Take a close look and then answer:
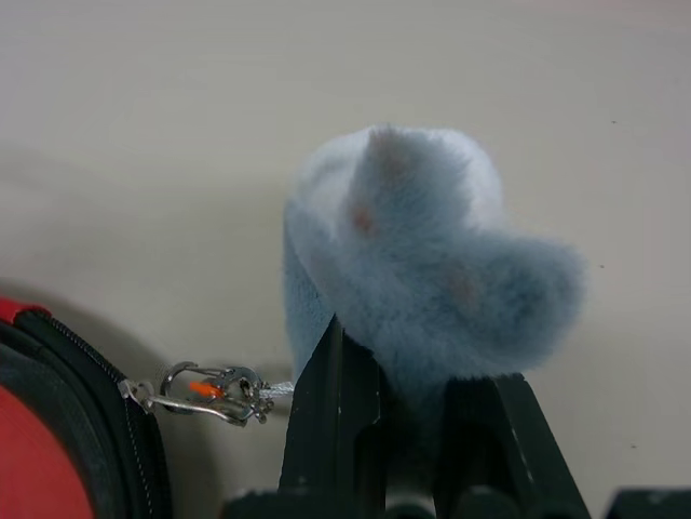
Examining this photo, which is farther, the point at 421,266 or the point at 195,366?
the point at 195,366

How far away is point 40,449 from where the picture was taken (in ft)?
0.359

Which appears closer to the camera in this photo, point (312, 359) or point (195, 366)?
point (312, 359)

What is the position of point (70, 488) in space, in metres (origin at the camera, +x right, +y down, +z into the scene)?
(-0.067, 0.057, 0.104)

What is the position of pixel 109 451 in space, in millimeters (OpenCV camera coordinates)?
(-59, 48, 106)

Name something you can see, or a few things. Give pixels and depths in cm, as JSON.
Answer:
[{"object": "blue fluffy charm", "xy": [421, 261], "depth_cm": 5.9}]

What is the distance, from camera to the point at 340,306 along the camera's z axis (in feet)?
0.219

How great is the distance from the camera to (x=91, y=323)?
0.467ft

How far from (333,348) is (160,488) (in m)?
0.077

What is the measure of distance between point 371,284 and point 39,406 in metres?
0.107

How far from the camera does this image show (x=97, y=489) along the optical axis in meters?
0.103

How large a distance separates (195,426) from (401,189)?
100 mm

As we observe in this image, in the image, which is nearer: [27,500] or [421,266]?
[421,266]

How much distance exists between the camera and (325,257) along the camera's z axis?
6.9 centimetres

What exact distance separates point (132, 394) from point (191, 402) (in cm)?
1.6

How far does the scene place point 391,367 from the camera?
0.061 m

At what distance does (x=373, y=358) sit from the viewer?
6.3 cm

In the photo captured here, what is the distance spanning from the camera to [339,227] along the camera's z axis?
6.5 centimetres
